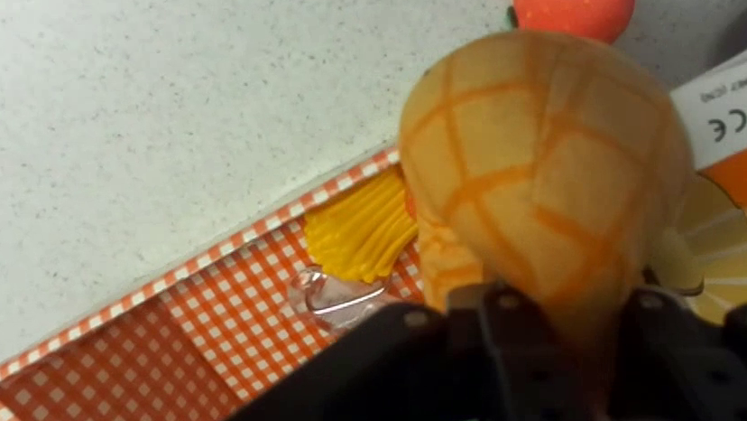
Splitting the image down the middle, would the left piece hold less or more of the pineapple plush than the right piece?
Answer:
Less
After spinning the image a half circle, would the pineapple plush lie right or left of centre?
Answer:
Left
